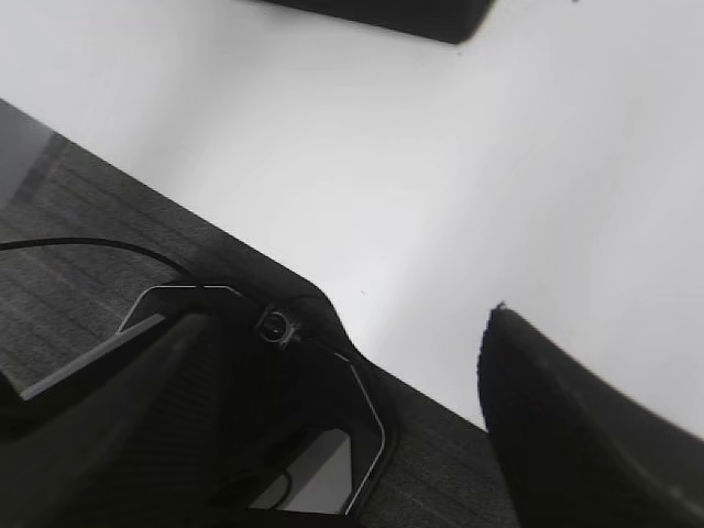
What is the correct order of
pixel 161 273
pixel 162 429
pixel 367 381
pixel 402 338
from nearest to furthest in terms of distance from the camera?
pixel 162 429
pixel 402 338
pixel 367 381
pixel 161 273

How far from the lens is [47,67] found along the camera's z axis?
0.404m

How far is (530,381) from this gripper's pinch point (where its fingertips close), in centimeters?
4.2

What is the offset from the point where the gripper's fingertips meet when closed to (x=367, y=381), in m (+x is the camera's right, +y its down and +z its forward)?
(0.025, 0.221, 0.849)

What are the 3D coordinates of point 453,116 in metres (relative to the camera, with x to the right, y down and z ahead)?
(0.064, -0.082, 0.346)

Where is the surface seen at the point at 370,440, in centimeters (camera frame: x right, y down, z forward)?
(2.7, 33.9, 93.4)

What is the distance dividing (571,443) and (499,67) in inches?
12.15

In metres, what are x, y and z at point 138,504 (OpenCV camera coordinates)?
(-0.032, 0.038, 0.079)

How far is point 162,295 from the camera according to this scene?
3.458 feet

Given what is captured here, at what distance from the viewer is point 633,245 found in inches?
12.53

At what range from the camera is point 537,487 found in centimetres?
9.2

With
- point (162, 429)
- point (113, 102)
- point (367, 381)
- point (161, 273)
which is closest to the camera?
point (162, 429)

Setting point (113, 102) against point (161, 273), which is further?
point (161, 273)

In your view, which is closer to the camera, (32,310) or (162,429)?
(162,429)

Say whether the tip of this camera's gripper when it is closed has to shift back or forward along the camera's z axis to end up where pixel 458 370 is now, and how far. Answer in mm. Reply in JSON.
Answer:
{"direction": "forward", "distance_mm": 204}

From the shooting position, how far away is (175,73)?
385 mm

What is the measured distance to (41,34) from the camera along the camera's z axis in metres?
0.410

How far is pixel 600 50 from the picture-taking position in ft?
1.102

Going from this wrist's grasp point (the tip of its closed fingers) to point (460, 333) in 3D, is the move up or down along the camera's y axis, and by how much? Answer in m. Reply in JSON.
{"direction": "down", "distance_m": 0.029}

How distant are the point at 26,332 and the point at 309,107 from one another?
1.102 m

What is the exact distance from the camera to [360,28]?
0.366 meters

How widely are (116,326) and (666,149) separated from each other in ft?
3.586

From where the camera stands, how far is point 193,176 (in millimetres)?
370

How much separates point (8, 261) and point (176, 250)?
40.5cm

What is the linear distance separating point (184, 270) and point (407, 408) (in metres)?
0.527

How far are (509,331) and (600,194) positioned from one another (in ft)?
0.831
